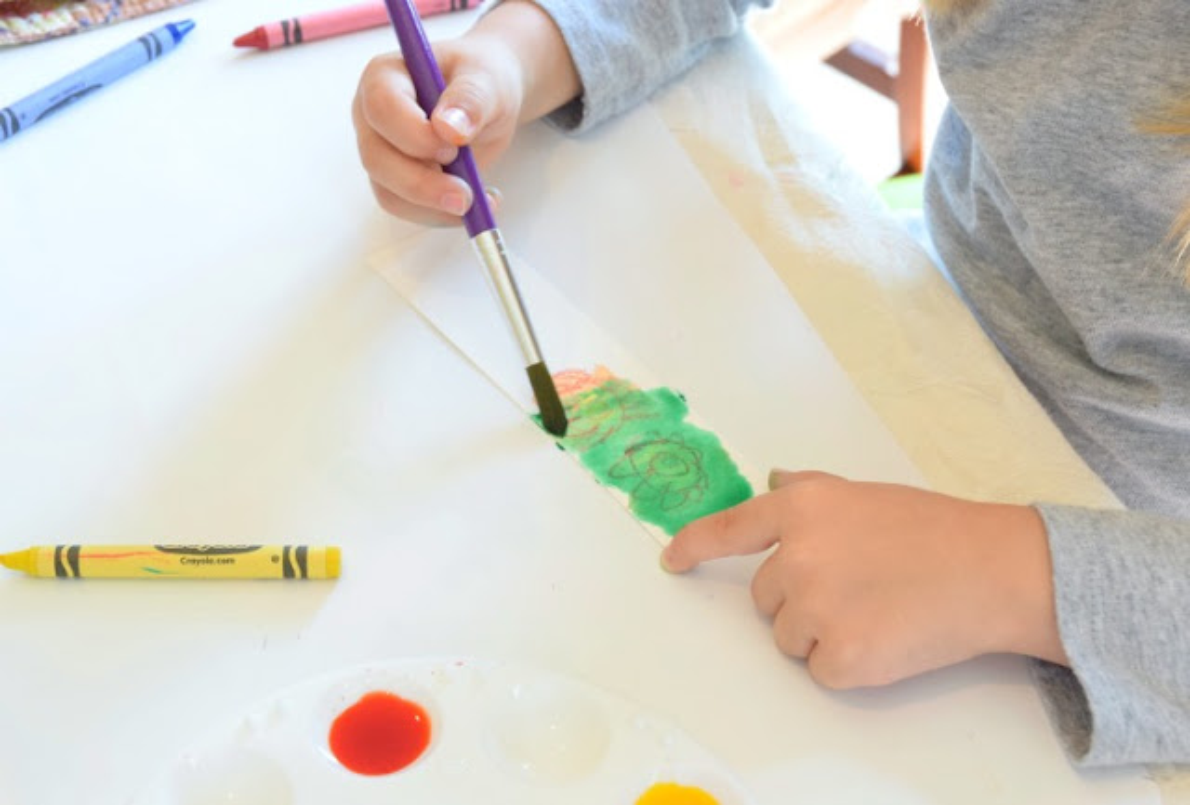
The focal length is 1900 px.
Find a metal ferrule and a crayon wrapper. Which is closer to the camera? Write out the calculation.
Metal ferrule: at (506, 290), depth ≈ 52.7 cm
Crayon wrapper: at (188, 560), depth ≈ 47.2 cm
Compare the depths: 47.2 < 52.7
Closer: crayon wrapper
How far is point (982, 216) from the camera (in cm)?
58.6
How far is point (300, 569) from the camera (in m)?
0.47
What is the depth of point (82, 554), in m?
0.47
